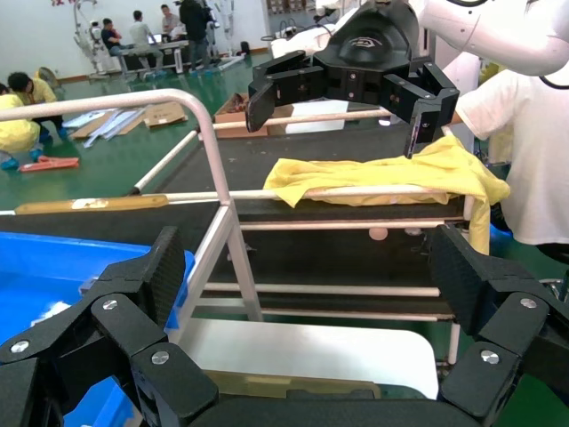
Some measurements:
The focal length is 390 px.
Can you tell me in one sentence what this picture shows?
A robot's black gripper fingers frame a view of a white metal rack with a yellow cloth draped over its rail, with another robot arm above it, a blue bin to the left and people working in the background.
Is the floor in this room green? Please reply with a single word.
Yes
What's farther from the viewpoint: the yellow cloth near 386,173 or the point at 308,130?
the point at 308,130
